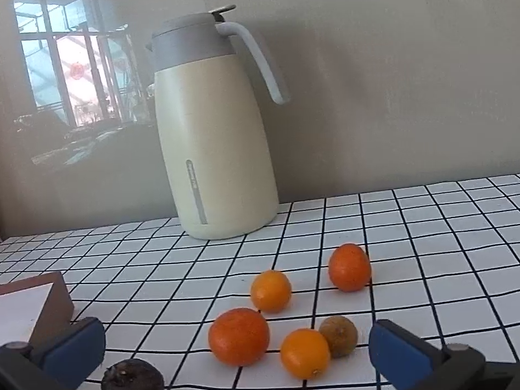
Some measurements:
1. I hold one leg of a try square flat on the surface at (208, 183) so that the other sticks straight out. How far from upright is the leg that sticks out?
86 deg.
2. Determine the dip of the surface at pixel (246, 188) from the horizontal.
88 deg.
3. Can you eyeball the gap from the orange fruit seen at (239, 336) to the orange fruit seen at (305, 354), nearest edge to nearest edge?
0.7 inches.
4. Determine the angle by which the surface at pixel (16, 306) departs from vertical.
8 deg.
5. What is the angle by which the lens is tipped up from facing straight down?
73 deg.
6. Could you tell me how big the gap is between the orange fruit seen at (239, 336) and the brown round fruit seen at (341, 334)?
1.4 inches.
